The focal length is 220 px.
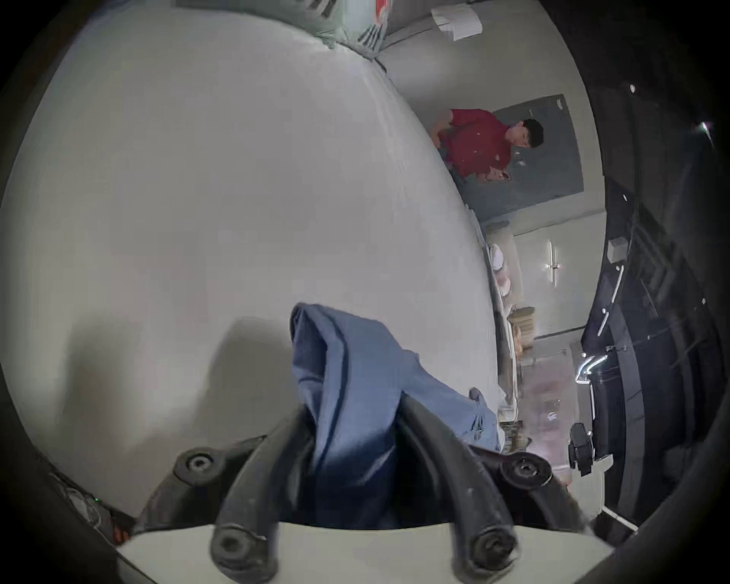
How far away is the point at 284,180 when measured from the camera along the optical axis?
149 millimetres

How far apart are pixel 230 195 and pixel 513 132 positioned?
1690 millimetres

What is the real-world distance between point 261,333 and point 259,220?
0.073 m

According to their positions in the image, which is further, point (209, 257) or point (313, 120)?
point (313, 120)

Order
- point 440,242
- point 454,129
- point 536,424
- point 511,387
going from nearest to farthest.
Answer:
point 440,242 → point 454,129 → point 511,387 → point 536,424

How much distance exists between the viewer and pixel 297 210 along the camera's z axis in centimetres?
15.5

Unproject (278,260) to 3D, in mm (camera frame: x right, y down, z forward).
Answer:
(-57, -21, 135)

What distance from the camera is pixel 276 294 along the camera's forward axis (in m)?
0.129

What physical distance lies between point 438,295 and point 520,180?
3055 millimetres

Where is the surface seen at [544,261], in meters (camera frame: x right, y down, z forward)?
(3.127, -0.547, 2.917)

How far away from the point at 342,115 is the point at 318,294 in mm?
269

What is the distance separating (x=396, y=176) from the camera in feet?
1.112

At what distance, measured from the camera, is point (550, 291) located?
3309mm

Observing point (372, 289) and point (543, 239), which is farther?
point (543, 239)

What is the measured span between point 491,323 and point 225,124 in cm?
124.7

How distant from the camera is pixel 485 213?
272.9 centimetres

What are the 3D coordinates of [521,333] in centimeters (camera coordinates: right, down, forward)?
(383.2, 99.5, 436.5)

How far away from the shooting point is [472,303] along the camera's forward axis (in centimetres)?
64.3

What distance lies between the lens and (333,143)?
210mm

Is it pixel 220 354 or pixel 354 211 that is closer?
pixel 220 354

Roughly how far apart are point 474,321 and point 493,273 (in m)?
2.237

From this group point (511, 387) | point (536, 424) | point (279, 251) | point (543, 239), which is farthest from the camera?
point (536, 424)

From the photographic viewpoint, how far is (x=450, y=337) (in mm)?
385
